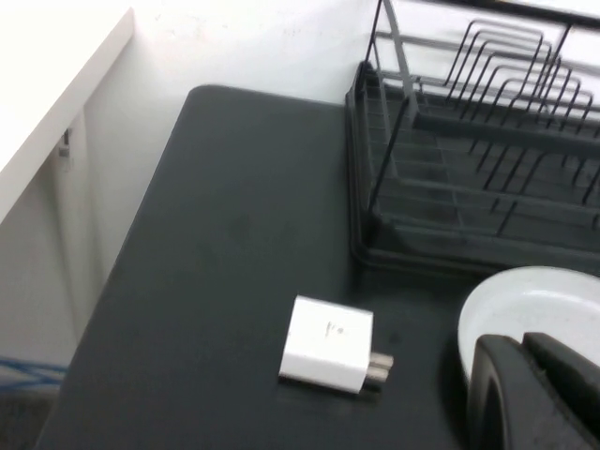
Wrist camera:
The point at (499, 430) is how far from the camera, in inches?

3.6 inches

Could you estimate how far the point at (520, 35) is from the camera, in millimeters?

681 millimeters

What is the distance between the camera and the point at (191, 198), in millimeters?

521 millimeters

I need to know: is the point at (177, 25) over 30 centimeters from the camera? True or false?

true

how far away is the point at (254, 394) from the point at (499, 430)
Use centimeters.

28.9 centimeters

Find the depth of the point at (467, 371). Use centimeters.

38.3 centimeters

